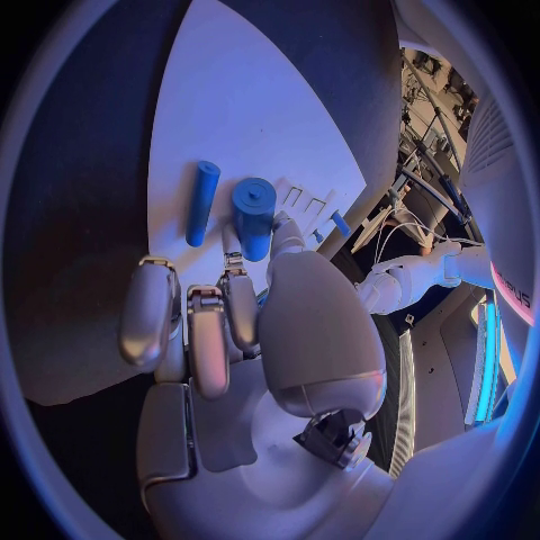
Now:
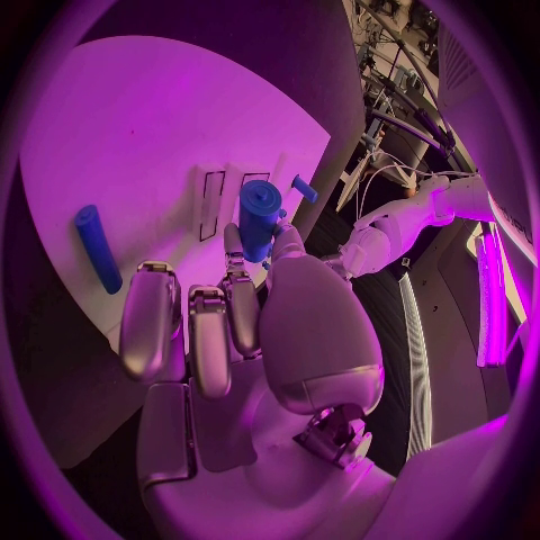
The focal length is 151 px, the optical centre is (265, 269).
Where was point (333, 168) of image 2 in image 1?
[360, 212]
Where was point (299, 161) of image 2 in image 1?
[341, 199]
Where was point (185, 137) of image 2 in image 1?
[286, 153]
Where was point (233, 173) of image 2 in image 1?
[305, 194]
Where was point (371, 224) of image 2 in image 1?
[387, 271]
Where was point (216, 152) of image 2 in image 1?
[298, 173]
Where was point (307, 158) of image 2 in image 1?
[346, 198]
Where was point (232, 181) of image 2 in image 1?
[302, 199]
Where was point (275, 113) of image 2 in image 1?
[337, 158]
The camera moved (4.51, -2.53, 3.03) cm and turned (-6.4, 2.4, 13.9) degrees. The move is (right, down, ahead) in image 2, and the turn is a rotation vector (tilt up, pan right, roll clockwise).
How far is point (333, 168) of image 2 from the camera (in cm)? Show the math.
In image 1: (360, 212)
Lens distortion: too large to triangulate
Depth ≈ 40.6 cm
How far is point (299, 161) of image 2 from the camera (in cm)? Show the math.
In image 1: (341, 199)
Lens distortion: too large to triangulate
Depth ≈ 21.4 cm
